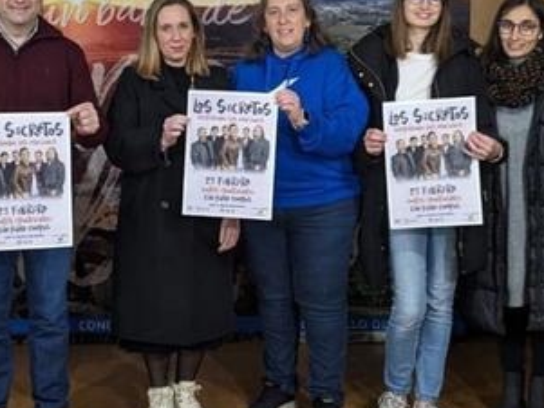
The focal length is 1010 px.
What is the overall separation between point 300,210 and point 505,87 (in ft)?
2.50

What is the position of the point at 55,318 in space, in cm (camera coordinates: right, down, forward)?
(-71, 37, 326)

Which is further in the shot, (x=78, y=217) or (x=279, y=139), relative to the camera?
(x=78, y=217)

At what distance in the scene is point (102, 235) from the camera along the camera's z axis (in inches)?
187

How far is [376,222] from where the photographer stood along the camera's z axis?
3368mm

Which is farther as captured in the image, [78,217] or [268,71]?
[78,217]

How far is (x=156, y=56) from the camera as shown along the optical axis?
127 inches

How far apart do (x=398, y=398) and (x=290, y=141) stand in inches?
38.5

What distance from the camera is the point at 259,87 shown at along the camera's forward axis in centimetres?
330

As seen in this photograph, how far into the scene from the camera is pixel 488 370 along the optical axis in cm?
436

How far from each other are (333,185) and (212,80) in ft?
1.71

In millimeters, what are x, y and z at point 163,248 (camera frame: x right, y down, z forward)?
(-353, 142, 3265)

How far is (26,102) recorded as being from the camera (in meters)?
3.11

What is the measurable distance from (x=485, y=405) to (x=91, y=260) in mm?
1914

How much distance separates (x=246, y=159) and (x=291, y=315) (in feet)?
2.18

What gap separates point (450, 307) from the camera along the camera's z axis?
11.3 feet

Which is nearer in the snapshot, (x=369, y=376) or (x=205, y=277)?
(x=205, y=277)

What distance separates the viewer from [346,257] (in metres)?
3.40

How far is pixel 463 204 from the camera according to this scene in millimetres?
3226

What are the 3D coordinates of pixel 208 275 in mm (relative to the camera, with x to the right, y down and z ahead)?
(-211, 233, 3330)

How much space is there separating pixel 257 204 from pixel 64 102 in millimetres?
697
